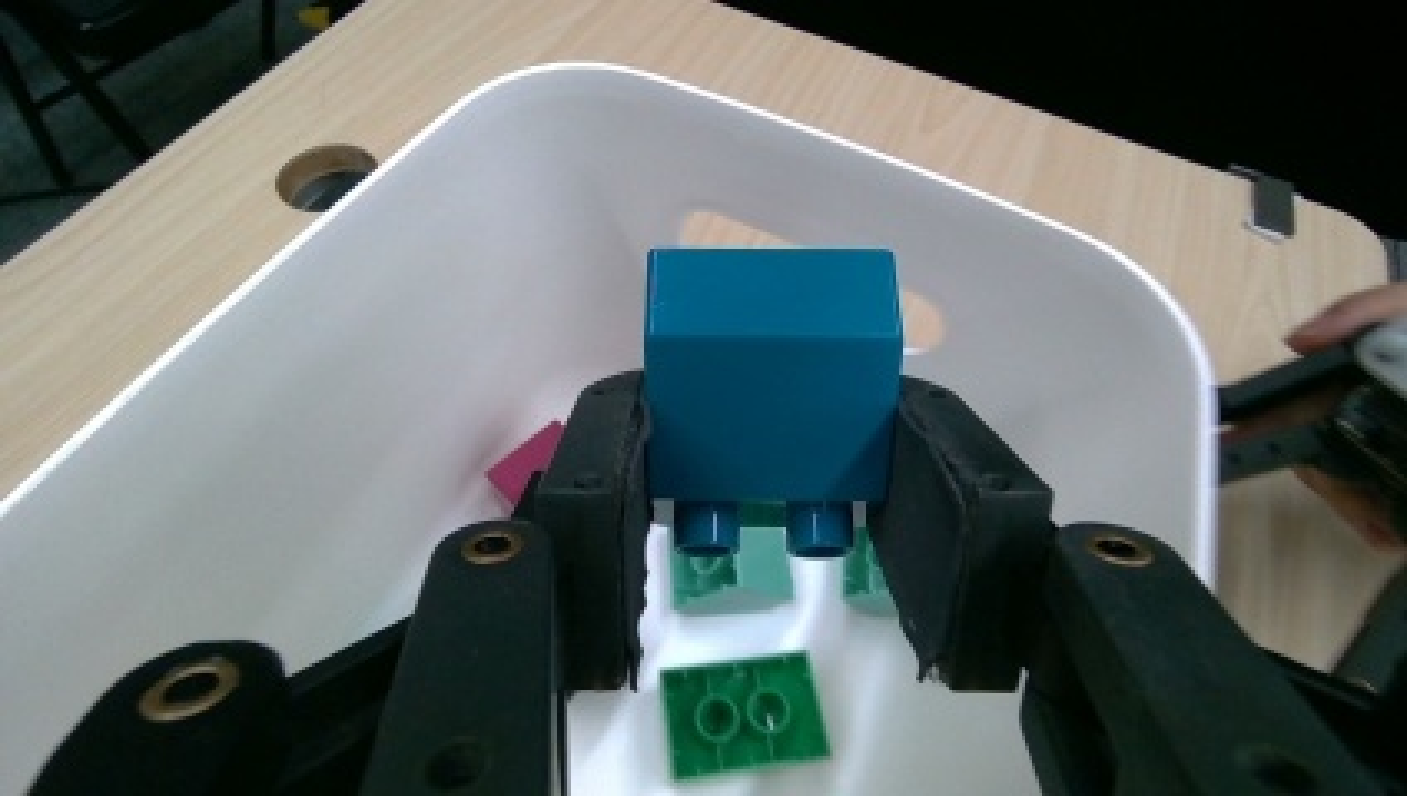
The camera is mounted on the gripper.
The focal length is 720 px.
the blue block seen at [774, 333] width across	3 cm
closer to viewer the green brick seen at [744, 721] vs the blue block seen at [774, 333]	the blue block
